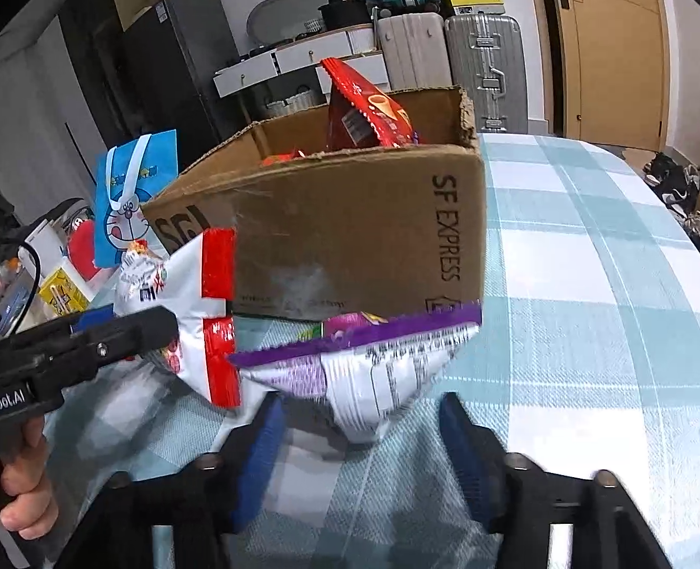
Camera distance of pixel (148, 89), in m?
around 1.753m
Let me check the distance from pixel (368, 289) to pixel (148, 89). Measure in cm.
around 268.2cm
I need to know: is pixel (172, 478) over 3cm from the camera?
yes
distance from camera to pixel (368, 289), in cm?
around 15.9cm
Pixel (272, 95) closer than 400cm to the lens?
yes
